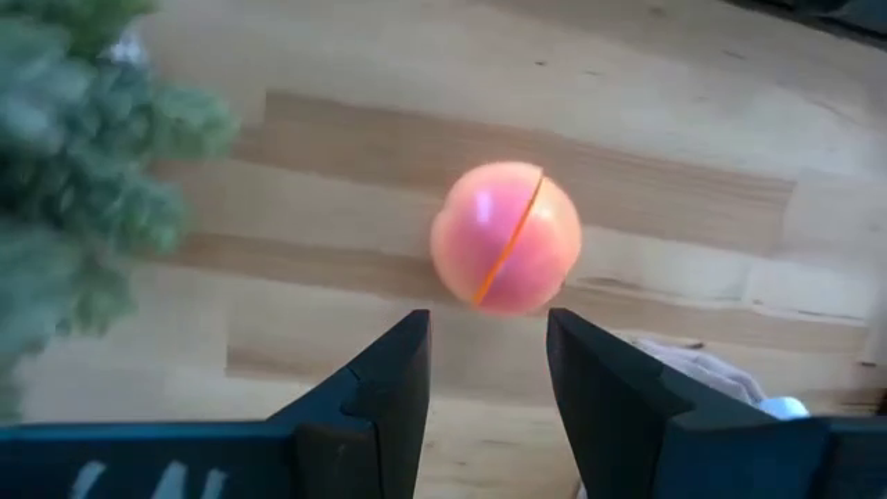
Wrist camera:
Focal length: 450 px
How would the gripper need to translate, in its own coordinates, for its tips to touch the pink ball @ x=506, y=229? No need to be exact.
1 cm right, 1 cm up, 4 cm forward
